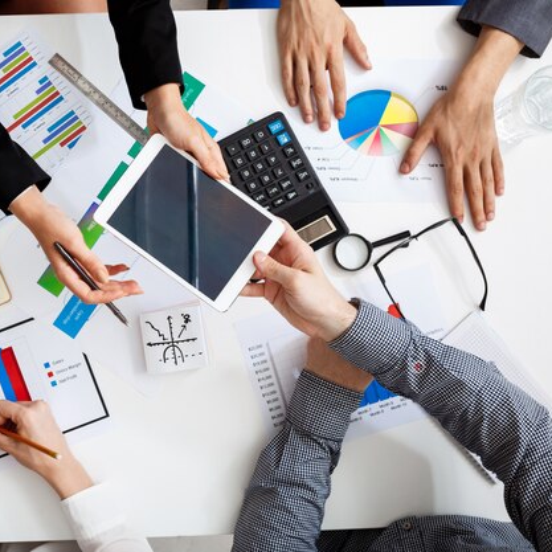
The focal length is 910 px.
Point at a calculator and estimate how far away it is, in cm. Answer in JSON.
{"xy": [282, 179], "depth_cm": 124.2}
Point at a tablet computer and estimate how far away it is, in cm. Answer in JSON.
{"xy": [188, 223], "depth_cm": 115.3}
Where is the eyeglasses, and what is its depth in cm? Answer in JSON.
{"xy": [416, 237], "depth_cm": 124.6}
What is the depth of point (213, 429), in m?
1.251
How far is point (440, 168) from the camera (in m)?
1.263
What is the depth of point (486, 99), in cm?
124.0
